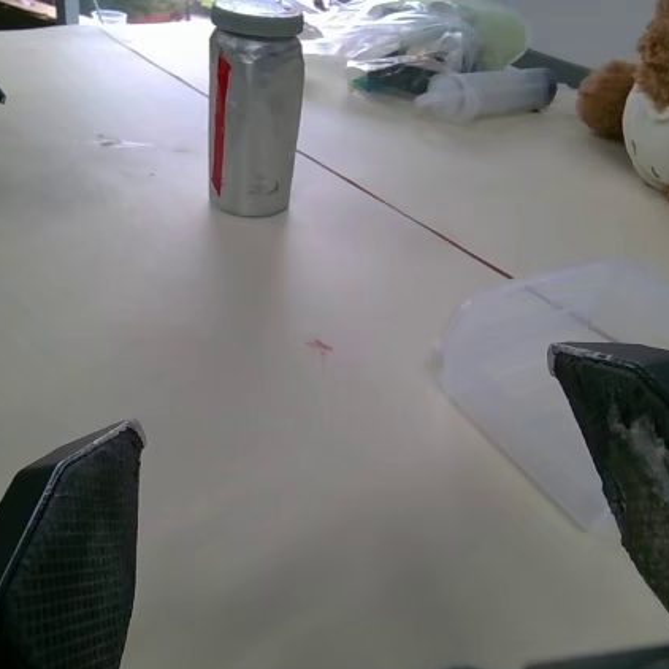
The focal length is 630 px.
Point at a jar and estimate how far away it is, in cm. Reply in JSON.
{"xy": [257, 111], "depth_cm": 32.5}
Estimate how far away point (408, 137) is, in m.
0.494
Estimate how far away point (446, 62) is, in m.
0.590
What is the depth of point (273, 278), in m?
0.317
